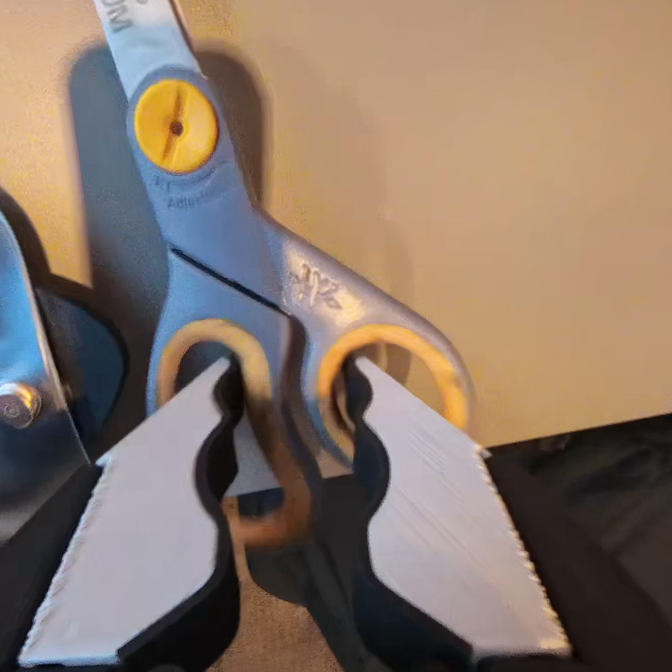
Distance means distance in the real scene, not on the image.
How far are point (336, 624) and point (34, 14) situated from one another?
1.427ft

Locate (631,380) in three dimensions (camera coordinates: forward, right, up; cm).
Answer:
(21.9, 12.4, -2.1)

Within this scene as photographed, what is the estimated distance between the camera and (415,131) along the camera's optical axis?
156mm

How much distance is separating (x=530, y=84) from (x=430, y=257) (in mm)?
55

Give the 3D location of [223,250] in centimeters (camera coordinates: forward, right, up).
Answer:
(10.4, -2.4, 1.7)

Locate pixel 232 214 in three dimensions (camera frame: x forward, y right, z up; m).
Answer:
(0.104, -0.021, 0.024)

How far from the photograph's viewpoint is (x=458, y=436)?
0.101 meters

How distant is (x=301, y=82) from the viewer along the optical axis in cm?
14.1

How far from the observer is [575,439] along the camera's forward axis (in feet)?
1.053

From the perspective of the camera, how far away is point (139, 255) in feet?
0.448

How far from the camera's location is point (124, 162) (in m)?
0.130

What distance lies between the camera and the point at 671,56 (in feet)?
0.582

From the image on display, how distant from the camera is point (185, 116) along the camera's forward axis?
0.326 feet

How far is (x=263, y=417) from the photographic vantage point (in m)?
0.111
